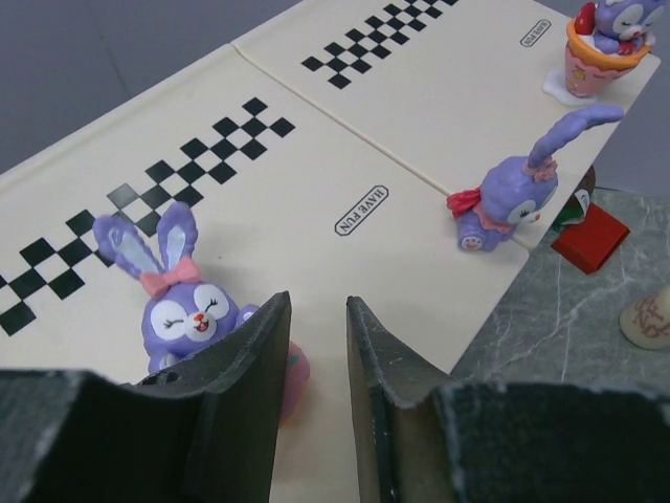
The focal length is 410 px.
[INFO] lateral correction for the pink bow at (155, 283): left
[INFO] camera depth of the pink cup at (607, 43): 24.2 centimetres
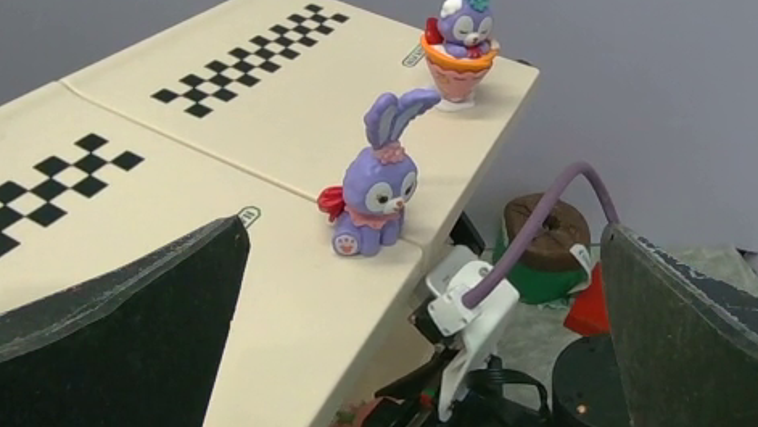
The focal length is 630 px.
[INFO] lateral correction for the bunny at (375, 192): left
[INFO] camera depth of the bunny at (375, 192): 28.1 centimetres
